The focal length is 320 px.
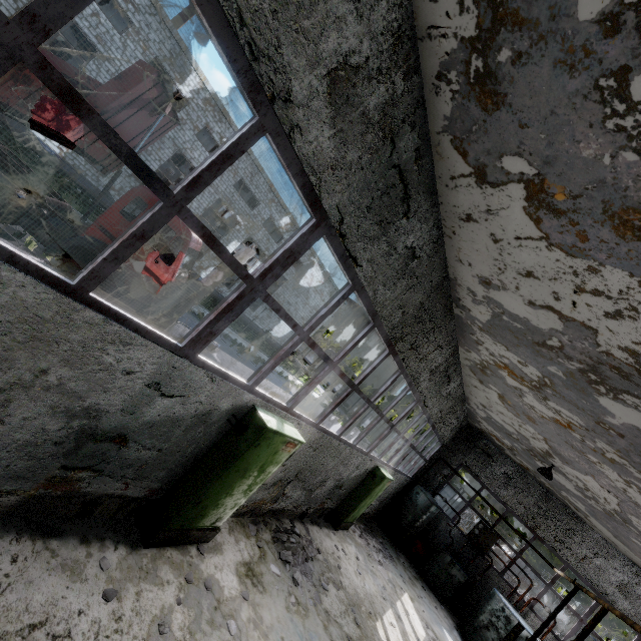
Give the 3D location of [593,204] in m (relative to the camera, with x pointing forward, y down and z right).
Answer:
(3.30, -1.19, 2.81)

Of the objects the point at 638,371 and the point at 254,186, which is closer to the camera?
the point at 638,371

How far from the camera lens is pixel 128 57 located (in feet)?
62.6

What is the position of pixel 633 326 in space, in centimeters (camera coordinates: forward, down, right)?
(406, 7, 397)

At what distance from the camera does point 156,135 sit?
10.2 meters

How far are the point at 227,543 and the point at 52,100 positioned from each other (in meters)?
10.3

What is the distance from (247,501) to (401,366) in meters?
4.65

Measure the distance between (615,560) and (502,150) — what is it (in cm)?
1799

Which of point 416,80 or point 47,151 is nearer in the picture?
point 416,80

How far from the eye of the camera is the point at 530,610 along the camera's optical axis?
13.3 metres

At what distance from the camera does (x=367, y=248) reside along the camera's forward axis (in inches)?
188

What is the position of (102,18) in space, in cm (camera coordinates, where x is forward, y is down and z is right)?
(1767, -1665, -1201)

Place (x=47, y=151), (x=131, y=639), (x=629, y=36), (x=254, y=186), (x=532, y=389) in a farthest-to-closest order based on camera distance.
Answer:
(x=254, y=186) > (x=47, y=151) > (x=532, y=389) > (x=131, y=639) > (x=629, y=36)

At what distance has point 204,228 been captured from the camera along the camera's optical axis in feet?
10.6

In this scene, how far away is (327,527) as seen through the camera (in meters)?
10.5

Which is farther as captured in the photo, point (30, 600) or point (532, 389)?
point (532, 389)

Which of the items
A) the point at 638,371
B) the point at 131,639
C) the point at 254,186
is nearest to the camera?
the point at 131,639

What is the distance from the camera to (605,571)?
42.7ft

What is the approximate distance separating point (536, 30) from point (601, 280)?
2846 millimetres

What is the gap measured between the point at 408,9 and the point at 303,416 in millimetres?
6114

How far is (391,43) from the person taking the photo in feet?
10.7

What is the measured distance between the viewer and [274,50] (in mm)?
2709

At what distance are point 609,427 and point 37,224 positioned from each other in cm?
1369
